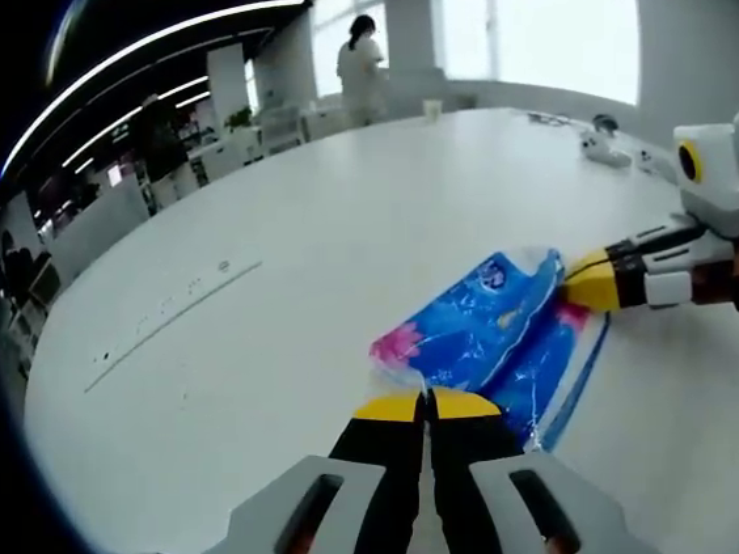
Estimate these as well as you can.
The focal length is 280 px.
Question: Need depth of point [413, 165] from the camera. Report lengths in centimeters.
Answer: That's 44.4 cm.

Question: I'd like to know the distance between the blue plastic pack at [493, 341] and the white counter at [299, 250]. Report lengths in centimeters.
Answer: Close to 21.0 cm.

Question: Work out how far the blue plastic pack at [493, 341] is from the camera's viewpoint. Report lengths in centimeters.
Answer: It's roughly 13.6 cm from the lens.

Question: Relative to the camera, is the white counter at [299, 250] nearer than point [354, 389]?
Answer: No.

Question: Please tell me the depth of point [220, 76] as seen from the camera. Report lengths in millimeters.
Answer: I'd say 3533 mm.

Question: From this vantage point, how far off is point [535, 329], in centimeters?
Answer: 13.5 cm from the camera.

